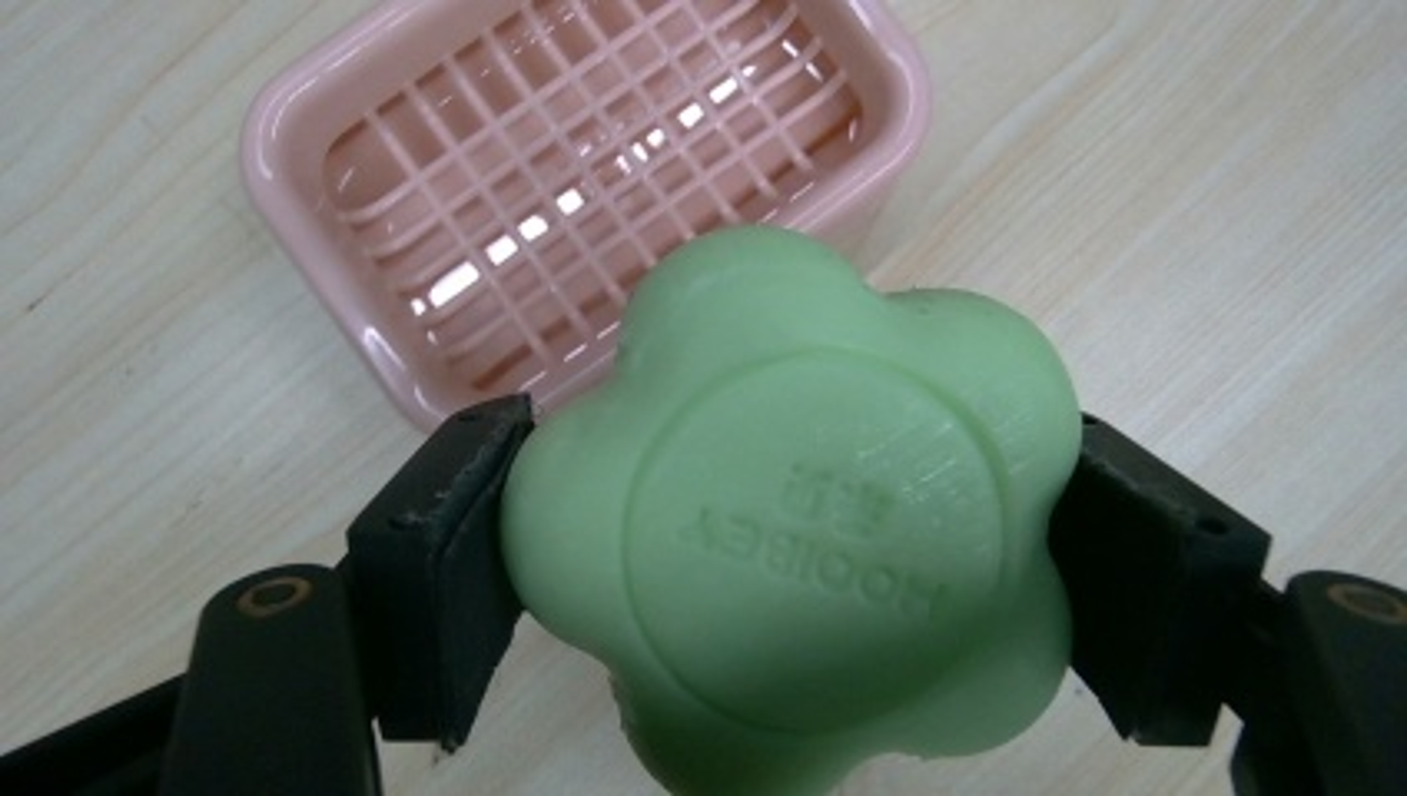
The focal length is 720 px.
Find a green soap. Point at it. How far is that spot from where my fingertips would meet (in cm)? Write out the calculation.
Where the fingertips would meet: at (765, 446), depth ≈ 11.4 cm
Green soap: at (778, 505), depth ≈ 6.9 cm
Ahead = object depth - fingertip depth = 6.9 - 11.4 = -4.5 cm
Right of the fingertips ≈ -0.2 cm
Down from the fingertips ≈ 0.3 cm
Total distance = sqrt(ahead^2 + right^2 + down^2) = sqrt((-4.5)^2 + (-0.2)^2 + 0.3^2) = 4.5 cm
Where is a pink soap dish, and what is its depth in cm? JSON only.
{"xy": [499, 144], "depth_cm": 15.7}
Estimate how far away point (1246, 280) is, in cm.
17.5
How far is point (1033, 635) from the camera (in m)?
0.077
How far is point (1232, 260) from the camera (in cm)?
17.5
